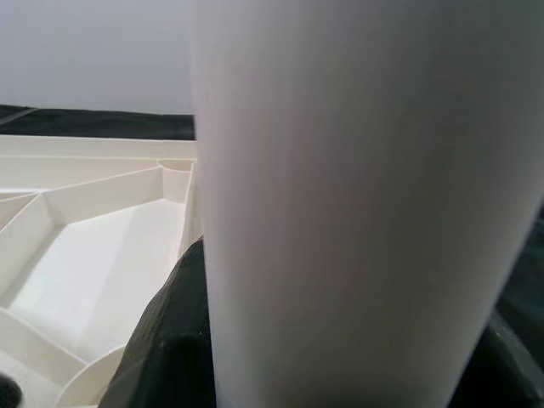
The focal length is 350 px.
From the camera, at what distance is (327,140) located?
0.046 m

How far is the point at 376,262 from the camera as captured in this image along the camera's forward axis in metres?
0.051

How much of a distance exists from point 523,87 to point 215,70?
4.0 cm

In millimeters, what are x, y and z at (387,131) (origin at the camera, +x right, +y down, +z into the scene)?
(15, -9, 44)

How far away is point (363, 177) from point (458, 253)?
0.020 metres

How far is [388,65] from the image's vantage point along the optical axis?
0.042m

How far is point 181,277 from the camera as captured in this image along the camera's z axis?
67mm

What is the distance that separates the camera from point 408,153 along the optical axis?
45 mm

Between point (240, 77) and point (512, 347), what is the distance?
65 millimetres

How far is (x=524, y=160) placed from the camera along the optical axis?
0.048m

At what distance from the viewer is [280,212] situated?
51mm

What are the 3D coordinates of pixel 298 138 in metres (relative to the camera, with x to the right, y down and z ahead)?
(0.004, -0.008, 0.047)

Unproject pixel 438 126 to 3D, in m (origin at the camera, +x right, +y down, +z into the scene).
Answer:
(0.021, -0.009, 0.043)

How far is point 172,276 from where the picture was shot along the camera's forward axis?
0.235ft

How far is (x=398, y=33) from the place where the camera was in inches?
1.58
